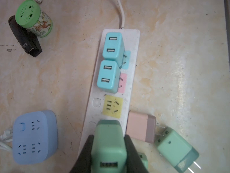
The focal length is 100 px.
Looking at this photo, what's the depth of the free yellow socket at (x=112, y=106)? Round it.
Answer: 7 inches
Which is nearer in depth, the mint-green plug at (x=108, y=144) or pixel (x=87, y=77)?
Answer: The mint-green plug at (x=108, y=144)
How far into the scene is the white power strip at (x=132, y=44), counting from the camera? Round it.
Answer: 7 inches
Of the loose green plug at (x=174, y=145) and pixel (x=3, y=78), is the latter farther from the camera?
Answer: Yes
